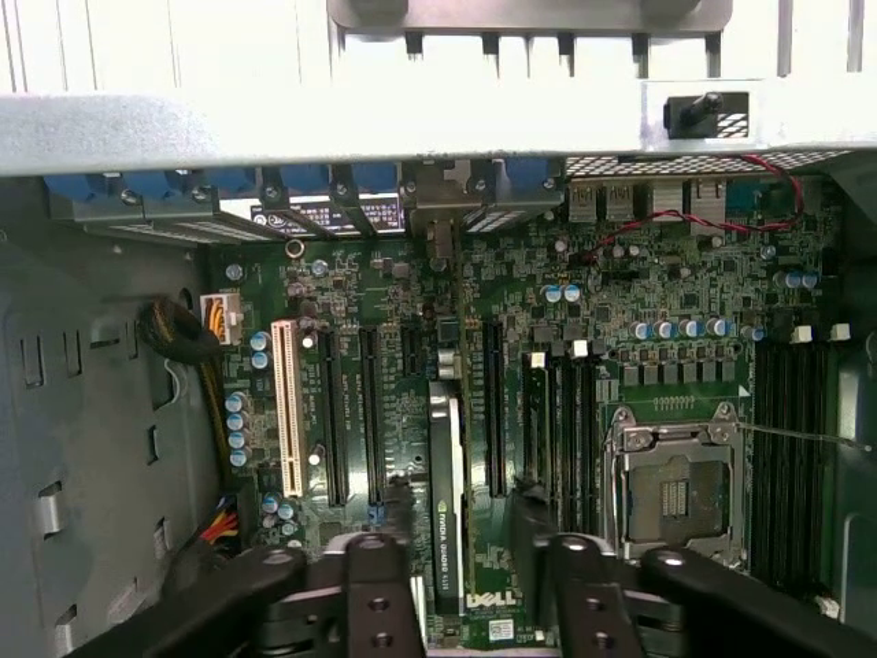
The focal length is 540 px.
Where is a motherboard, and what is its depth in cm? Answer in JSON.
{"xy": [510, 362], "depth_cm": 27.5}
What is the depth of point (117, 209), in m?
0.154
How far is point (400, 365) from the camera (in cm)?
27.2
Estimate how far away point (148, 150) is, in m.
0.114
